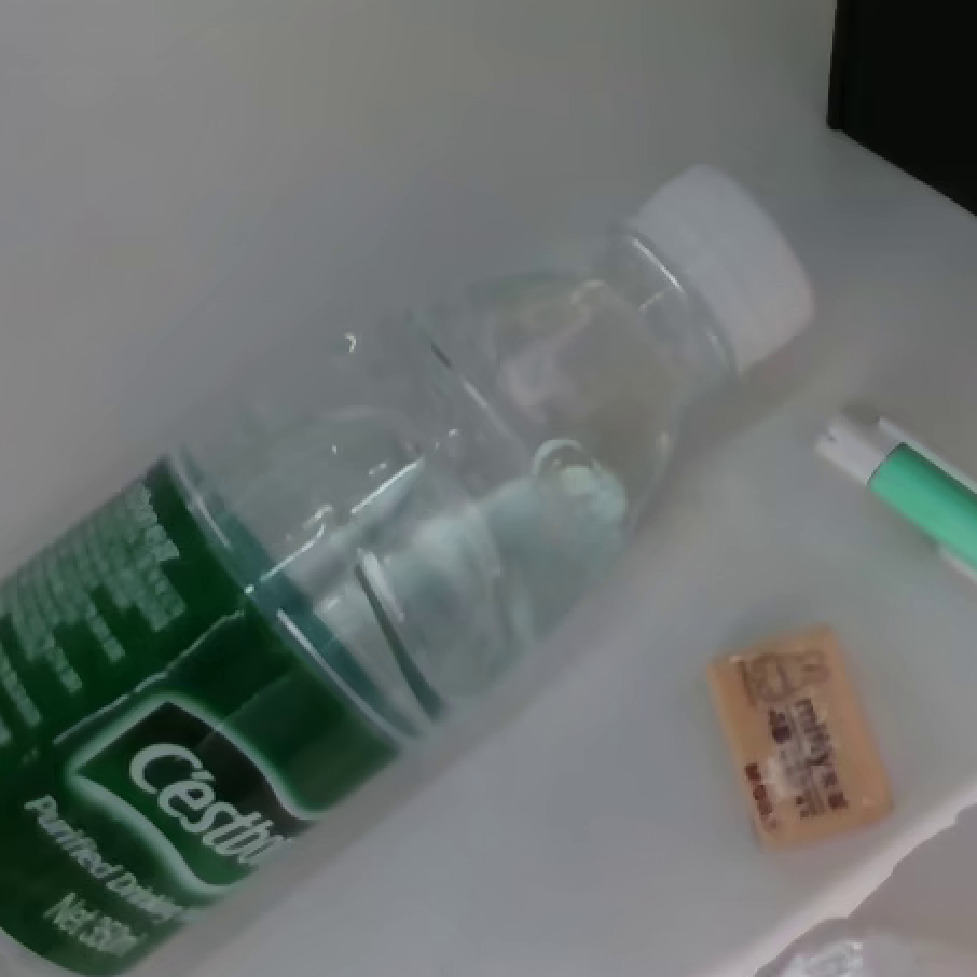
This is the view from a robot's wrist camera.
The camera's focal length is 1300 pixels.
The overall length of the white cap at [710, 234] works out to 0.03 m.
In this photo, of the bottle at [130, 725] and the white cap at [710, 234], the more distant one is the white cap.
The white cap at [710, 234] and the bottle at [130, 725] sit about 0.12 m from each other.
